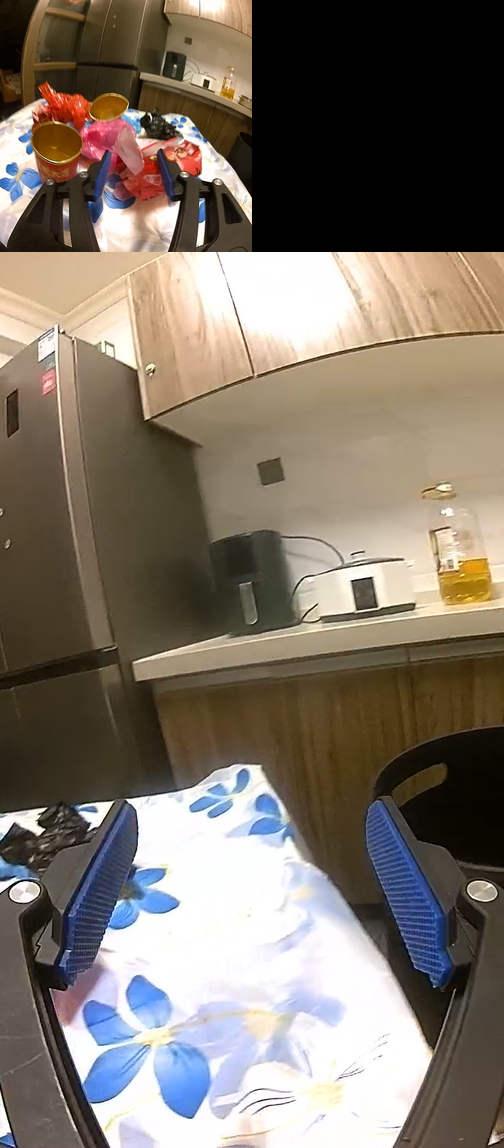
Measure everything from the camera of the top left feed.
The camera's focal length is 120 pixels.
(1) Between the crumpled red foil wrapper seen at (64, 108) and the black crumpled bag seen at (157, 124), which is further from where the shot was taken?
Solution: The black crumpled bag.
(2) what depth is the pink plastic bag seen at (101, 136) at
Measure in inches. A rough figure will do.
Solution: 7 in.
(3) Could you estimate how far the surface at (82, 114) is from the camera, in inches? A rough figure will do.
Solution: 7 in.
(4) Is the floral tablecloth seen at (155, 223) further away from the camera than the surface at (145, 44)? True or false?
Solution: False.
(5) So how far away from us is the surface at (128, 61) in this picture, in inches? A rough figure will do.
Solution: 31 in.
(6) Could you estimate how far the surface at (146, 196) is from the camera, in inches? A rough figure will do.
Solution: 5 in.
